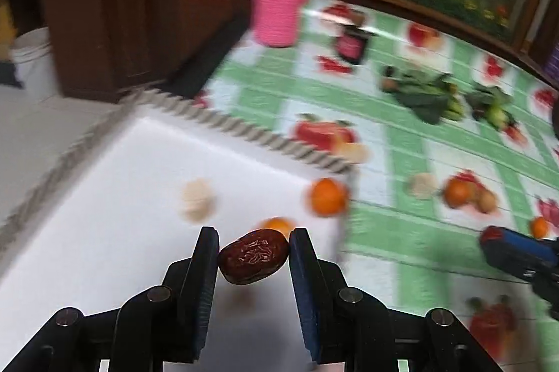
range the white tray at column 105, row 238 to the orange at column 326, row 195: 181 millimeters
the orange at column 326, row 195 grasp width: 33 millimeters
the orange at column 326, row 195 depth from viewpoint: 249 millimeters
